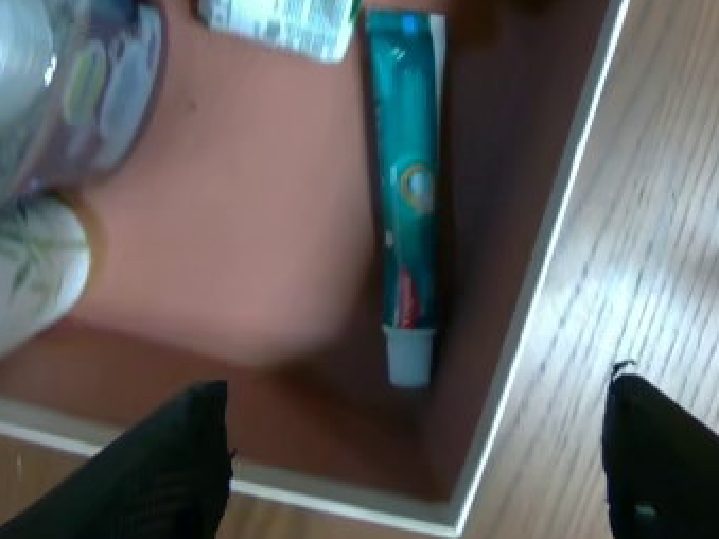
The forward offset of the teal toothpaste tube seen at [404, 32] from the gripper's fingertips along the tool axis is 0.197 m.
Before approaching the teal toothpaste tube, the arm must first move 0.001 m right and 0.001 m up.
